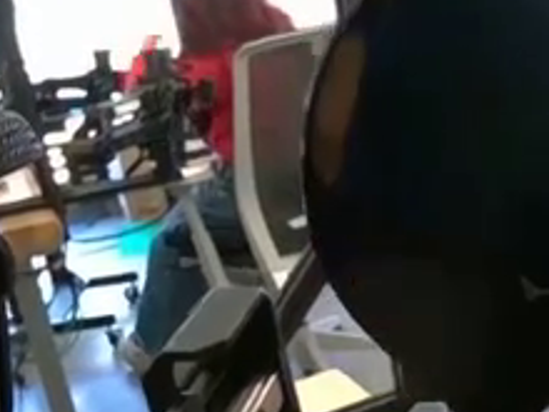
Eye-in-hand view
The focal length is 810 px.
(1) Tell me how far it is between the point seen at [507, 173] and the spot at [108, 68]. Use cm.
Solution: 214.8cm
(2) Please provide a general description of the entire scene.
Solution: The photo shows a cluttered indoor workspace, with a large, dark, rounded object filling much of the right side. In the background, a person in a red top sits on a chair with a pale frame, near dark mechanical equipment. Bright light comes from behind, and the image is somewhat blurry.
(3) Determine whether the point seen at [507, 173] is positioned farther from the camera than the spot at [108, 68]. Return a boolean.
Solution: False
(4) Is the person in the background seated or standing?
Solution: Seated
(5) If I'm looking through this camera, how far away is the spot at [123, 163] (cm)?
Solution: 184.9cm
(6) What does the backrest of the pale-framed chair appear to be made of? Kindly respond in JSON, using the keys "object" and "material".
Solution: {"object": "chair backrest", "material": "mesh in a plastic frame"}
